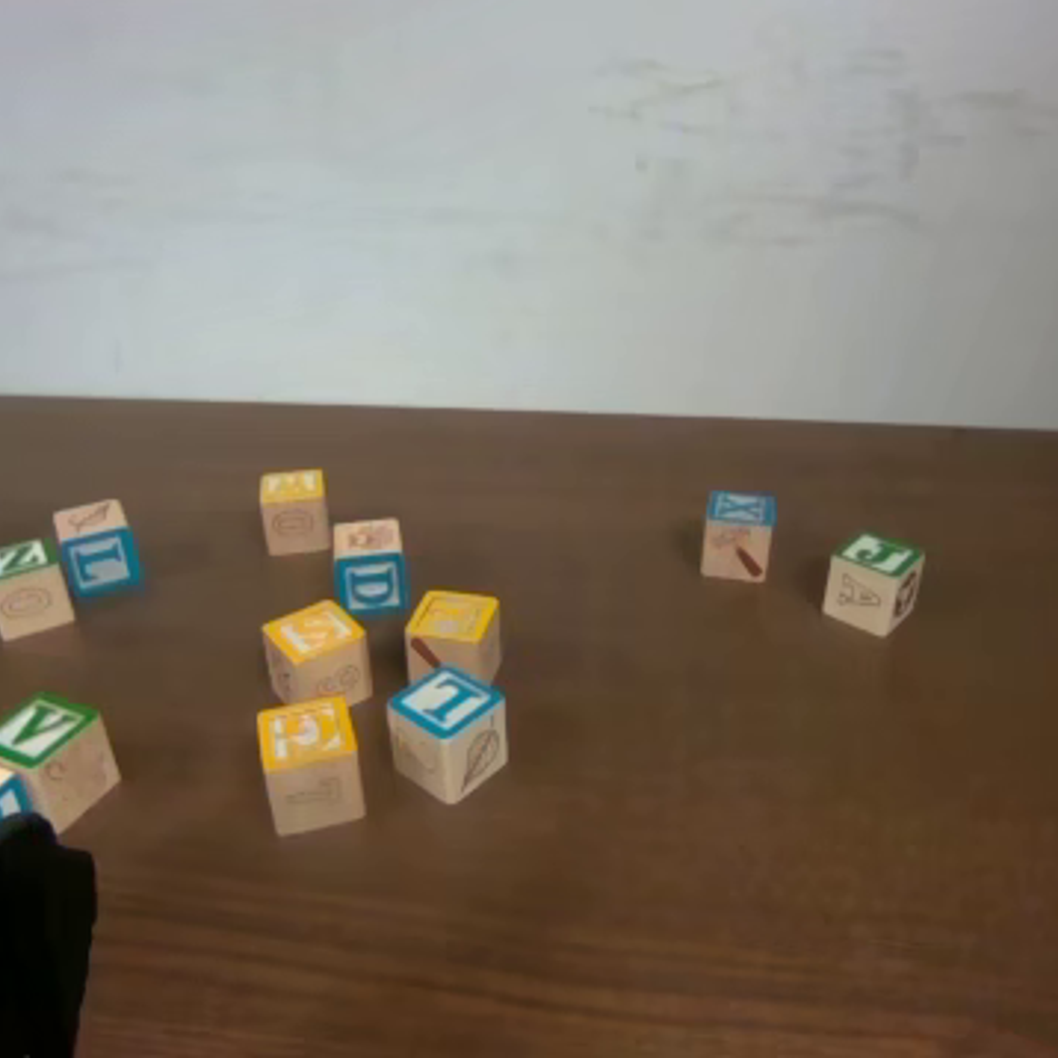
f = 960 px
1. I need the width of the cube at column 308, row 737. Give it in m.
about 0.029 m
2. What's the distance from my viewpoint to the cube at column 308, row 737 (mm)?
about 317 mm
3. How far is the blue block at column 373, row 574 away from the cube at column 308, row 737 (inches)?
about 4.6 in
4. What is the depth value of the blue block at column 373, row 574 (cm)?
about 42.2 cm
